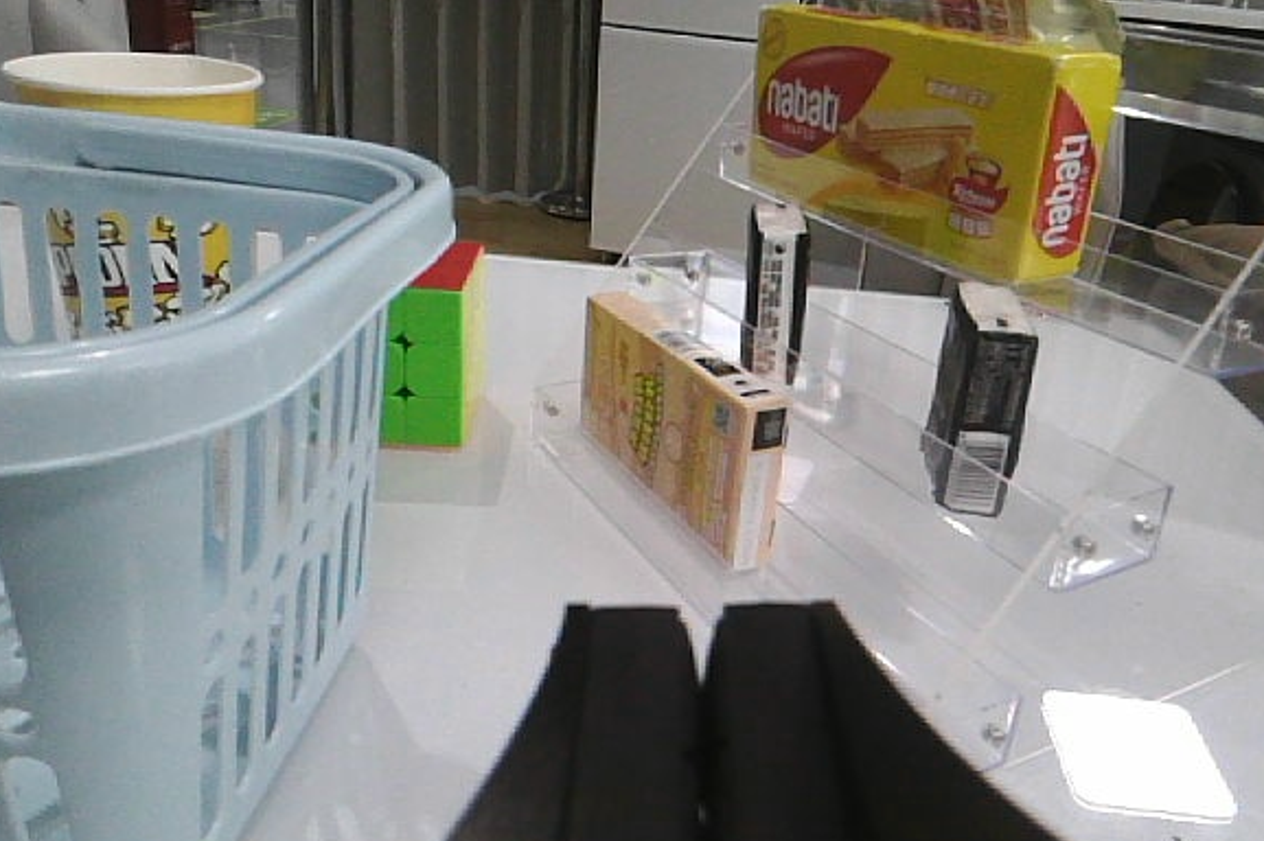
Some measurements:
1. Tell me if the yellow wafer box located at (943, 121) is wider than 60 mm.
yep
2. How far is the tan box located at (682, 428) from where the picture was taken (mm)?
496 mm or so.
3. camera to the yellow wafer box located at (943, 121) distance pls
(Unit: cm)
Roughly 45.3 cm.
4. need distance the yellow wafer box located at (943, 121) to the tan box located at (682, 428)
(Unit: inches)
It's about 6.9 in.
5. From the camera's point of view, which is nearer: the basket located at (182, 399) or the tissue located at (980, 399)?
The basket is closer.
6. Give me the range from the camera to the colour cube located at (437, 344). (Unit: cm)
55.3 cm, roughly.
